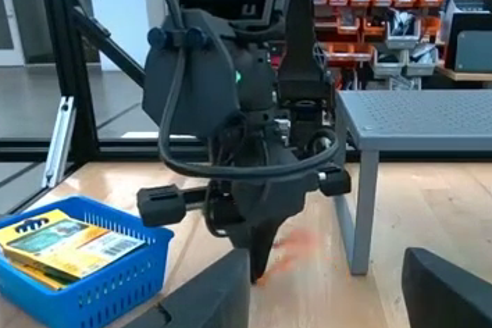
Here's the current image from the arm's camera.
(1) Compute the lateral displacement of the blue basket near (104, 298) from the center of the fingertips. No need to be exact.
Solution: Centering the tool tip on the blue basket near (104, 298) calls for a sideways translation of 147 millimeters left.
(2) How far does the grey box near (460, 124) sit from the gripper fingertips? No need to be exact.
Solution: From the fingertips, the distance to the grey box near (460, 124) comes to 328 millimeters.
(3) In the hand cam, gripper up or down to aim squarely at the blue basket near (104, 298)?
Solution: In the wrist camera image, pointing straight at the blue basket near (104, 298) requires the gripper to move down.
(4) If we only count the gripper's forward direction, how far is the blue basket near (104, 298) from the fingertips? No need to be exact.
Solution: Along where the gripper points, the separation between its tips and the blue basket near (104, 298) is 198 millimeters.
